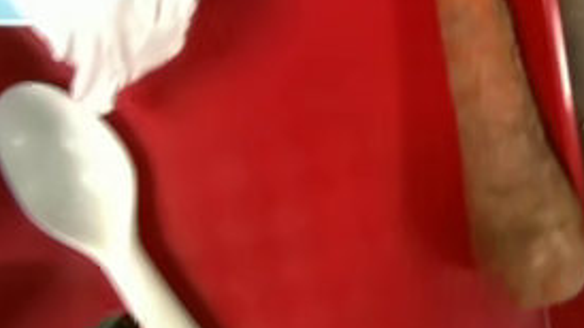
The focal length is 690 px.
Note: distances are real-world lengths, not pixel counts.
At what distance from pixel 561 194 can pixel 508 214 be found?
0.059 feet

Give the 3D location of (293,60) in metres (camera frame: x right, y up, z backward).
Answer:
(0.001, 0.034, -0.225)

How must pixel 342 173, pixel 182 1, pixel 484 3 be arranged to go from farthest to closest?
pixel 342 173 → pixel 484 3 → pixel 182 1

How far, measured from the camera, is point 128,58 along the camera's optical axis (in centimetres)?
19.3

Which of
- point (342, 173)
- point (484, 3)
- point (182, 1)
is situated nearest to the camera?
point (182, 1)

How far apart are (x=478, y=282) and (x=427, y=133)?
0.184 ft

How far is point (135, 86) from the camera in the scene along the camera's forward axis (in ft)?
0.728

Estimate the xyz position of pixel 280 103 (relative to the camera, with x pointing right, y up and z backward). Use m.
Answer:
(-0.003, 0.020, -0.227)

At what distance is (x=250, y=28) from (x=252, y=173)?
4.7 cm

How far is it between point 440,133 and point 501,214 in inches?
1.52

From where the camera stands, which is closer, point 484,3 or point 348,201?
point 484,3

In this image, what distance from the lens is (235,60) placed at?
224 mm

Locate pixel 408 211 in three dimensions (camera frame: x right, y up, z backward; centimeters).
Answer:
(4.0, -1.6, -23.5)

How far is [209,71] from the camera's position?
223 millimetres

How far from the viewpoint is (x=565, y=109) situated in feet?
0.716

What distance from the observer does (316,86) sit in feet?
0.744

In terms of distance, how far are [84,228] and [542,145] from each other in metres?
0.140

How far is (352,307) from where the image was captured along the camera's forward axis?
0.237 metres

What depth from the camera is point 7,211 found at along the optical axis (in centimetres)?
22.2

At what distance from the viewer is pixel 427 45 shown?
0.749ft

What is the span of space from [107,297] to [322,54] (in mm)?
102

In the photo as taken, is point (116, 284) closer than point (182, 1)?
No

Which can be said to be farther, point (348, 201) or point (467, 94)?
point (348, 201)
